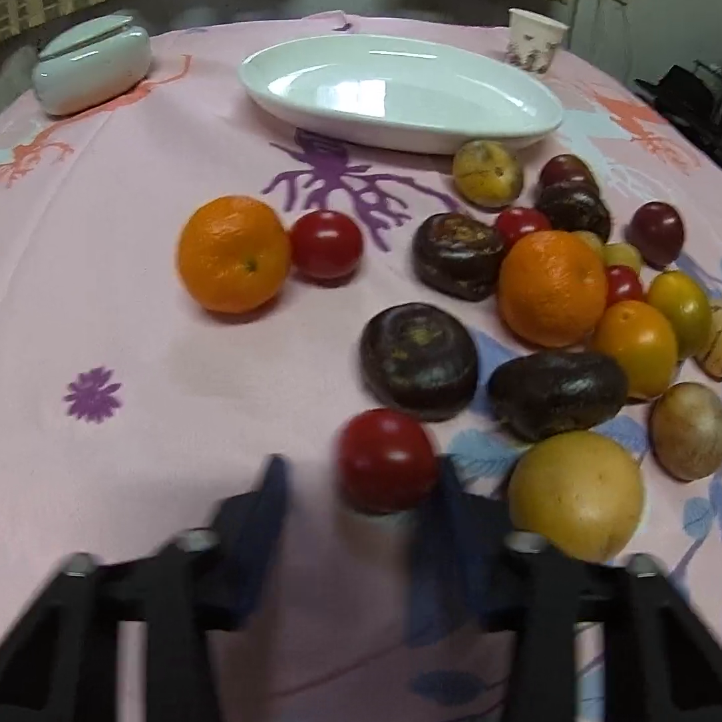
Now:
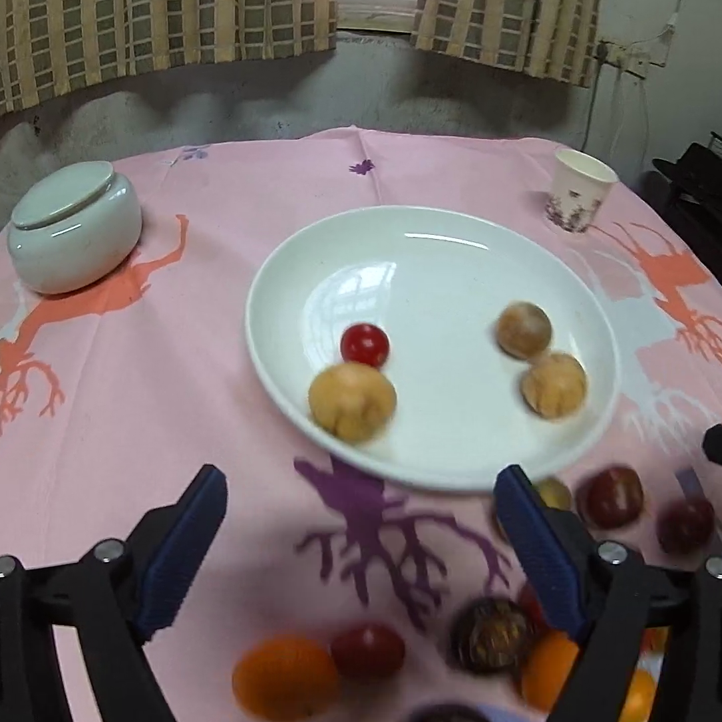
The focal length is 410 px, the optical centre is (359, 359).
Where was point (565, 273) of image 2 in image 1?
[516, 73]
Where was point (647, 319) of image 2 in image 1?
[602, 125]
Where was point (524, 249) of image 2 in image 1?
[479, 61]
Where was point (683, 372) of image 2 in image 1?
[639, 160]
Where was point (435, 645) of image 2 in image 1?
[398, 260]
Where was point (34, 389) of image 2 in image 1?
[46, 156]
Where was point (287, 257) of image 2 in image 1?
[275, 53]
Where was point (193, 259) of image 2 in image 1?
[195, 75]
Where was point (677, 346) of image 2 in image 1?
[632, 145]
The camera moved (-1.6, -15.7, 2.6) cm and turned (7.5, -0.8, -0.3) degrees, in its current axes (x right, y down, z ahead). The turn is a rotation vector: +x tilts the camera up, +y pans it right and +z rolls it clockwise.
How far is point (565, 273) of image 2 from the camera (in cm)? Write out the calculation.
Match in image 1: (516, 73)
Lens distortion: too large to triangulate
Depth ≈ 30.0 cm
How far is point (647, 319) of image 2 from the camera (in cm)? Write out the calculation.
Match in image 1: (602, 125)
Lens distortion: too large to triangulate
Depth ≈ 30.9 cm
